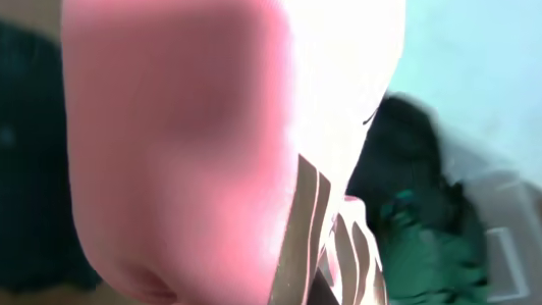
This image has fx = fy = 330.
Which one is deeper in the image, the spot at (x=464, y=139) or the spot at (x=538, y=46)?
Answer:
the spot at (x=464, y=139)
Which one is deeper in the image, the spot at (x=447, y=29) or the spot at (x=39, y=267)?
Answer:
the spot at (x=447, y=29)
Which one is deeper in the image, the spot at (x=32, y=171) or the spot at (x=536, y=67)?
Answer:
the spot at (x=536, y=67)
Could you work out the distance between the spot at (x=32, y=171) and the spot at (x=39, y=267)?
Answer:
roughly 7.2 cm
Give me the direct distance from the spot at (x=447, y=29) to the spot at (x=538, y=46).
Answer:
roughly 16.4 cm
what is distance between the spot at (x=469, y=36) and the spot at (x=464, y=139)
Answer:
roughly 30.2 cm
